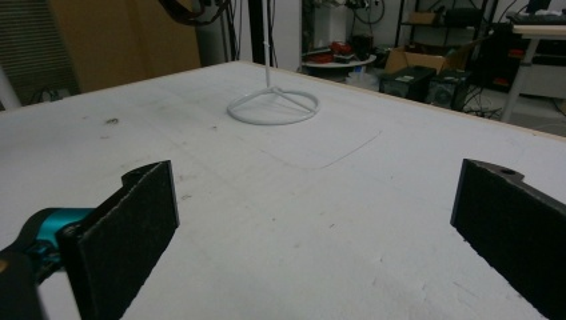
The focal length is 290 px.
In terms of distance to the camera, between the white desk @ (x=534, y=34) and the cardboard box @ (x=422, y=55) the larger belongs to the cardboard box.
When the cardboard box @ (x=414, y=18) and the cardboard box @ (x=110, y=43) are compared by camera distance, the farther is the cardboard box @ (x=414, y=18).
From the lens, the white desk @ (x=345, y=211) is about 23.1 centimetres away.
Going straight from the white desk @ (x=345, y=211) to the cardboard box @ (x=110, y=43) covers 162.8 centimetres.
